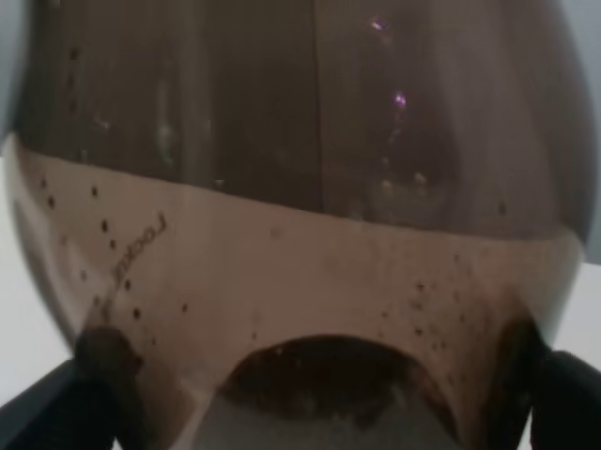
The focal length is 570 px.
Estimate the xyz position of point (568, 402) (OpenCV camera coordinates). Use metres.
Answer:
(0.048, 0.032, 0.104)

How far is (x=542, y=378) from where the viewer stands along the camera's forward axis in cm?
11.4

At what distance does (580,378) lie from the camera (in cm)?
10.2

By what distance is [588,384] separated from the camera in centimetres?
10.0

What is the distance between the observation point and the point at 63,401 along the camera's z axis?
0.324 feet

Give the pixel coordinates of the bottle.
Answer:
(301,233)

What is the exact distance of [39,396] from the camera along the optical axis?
0.319 feet

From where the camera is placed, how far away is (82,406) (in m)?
0.105

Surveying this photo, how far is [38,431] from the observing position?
0.091m

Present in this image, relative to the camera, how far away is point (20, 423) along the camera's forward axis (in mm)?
89
